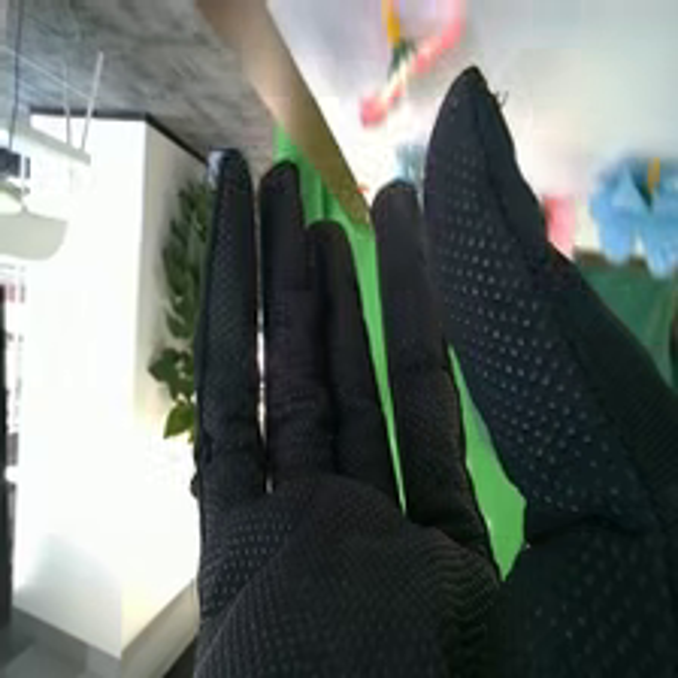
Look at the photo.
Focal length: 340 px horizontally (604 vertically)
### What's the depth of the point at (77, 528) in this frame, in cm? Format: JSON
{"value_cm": 261.1}

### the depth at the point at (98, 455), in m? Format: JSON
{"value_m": 2.599}

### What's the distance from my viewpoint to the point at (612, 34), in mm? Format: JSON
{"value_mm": 113}

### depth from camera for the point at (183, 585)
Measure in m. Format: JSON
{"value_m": 3.230}

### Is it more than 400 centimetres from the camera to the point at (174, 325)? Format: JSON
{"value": false}

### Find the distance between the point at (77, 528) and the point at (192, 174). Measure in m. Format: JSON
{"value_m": 1.829}

